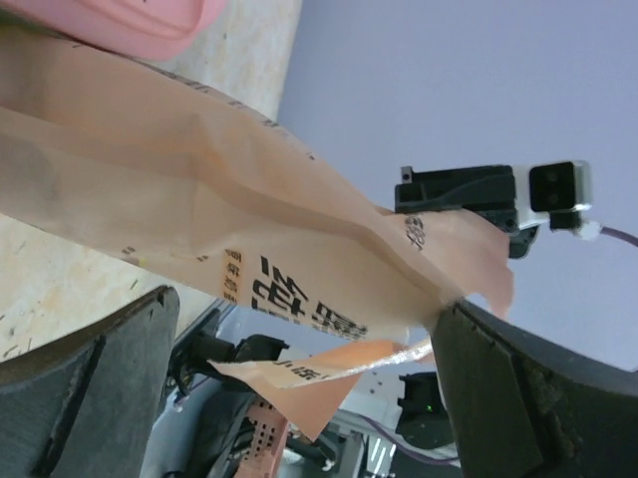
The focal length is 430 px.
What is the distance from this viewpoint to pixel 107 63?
15.4 cm

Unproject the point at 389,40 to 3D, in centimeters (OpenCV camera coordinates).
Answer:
(13.2, -37.7, 82.1)

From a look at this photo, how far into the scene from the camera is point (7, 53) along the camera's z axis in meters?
0.152

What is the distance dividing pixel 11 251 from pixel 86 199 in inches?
6.82

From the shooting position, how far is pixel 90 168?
14.1cm

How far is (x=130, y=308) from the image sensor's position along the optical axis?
0.383ft

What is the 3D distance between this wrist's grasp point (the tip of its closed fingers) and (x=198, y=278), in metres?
0.041

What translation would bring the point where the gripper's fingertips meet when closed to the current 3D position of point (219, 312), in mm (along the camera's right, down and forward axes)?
(-178, 116, 641)

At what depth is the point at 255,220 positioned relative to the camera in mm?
131

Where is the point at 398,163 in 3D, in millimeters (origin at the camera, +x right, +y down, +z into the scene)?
(158, -151, 876)

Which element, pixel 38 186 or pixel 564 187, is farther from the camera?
pixel 564 187

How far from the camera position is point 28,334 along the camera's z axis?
1.015 ft

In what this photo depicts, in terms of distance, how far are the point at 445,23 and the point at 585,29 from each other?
9.38 inches

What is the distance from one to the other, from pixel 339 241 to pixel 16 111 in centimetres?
12.1

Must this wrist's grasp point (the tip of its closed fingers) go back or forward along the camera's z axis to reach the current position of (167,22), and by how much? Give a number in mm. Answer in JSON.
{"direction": "forward", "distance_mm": 58}

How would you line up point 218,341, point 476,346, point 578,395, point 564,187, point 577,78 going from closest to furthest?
point 578,395, point 476,346, point 564,187, point 218,341, point 577,78

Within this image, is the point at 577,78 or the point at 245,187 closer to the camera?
the point at 245,187

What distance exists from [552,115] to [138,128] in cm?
85.1

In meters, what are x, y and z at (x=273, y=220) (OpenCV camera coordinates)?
(-0.014, -0.005, 0.129)

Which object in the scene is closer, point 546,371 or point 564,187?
point 546,371

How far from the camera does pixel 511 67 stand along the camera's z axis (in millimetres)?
800

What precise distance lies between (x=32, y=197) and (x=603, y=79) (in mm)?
914

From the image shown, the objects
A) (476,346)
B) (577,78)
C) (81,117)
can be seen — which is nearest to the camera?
(476,346)

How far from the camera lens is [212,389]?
2.880ft

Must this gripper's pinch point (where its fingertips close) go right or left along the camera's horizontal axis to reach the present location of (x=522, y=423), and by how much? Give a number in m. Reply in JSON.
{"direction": "right", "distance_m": 0.046}

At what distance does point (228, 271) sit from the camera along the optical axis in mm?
151

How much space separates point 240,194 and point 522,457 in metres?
0.096
